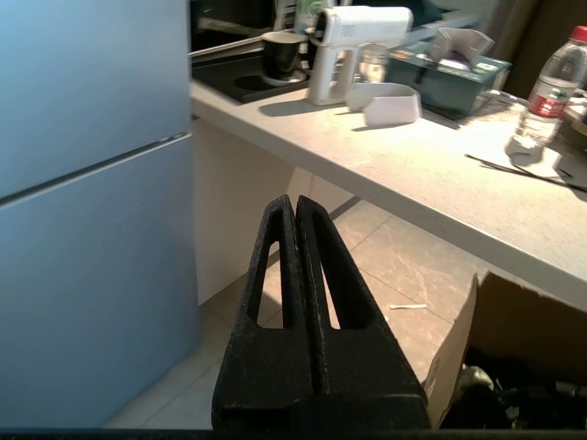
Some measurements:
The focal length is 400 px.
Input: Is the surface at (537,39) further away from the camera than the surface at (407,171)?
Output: Yep
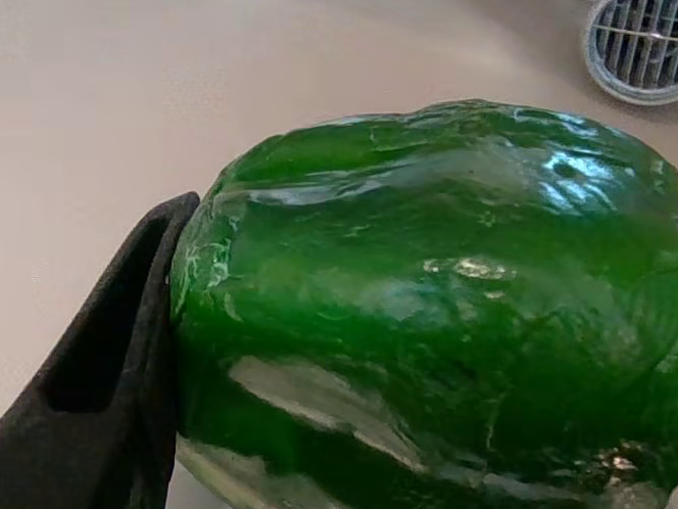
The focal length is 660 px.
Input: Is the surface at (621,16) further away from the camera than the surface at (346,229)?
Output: Yep
